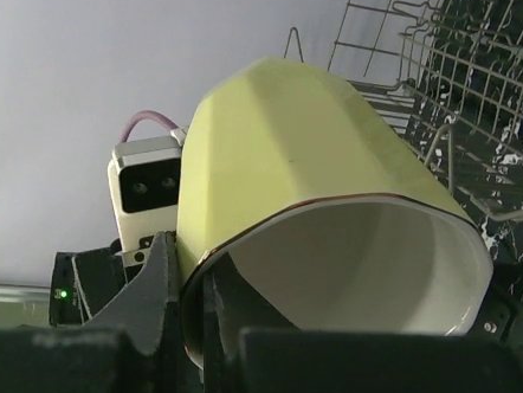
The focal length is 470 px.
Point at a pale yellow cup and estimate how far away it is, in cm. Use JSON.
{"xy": [301, 184], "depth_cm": 10.8}
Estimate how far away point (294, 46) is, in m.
0.81
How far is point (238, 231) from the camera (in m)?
0.10
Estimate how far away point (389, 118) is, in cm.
86.0
